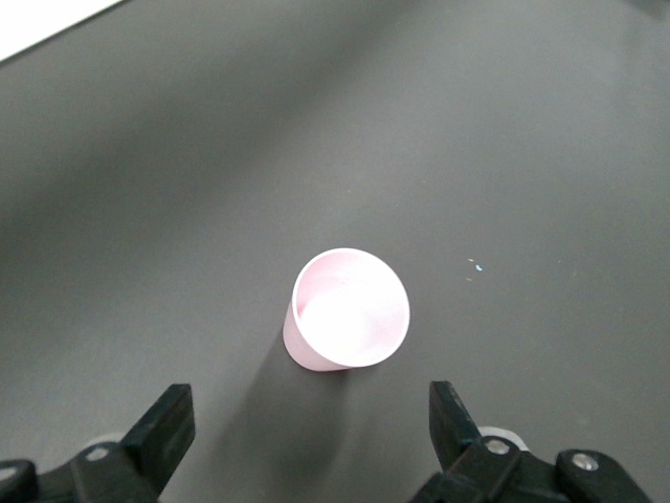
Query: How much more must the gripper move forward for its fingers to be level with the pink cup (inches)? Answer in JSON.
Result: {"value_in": 6.0}
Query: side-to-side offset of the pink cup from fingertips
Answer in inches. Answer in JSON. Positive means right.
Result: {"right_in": 0.7}
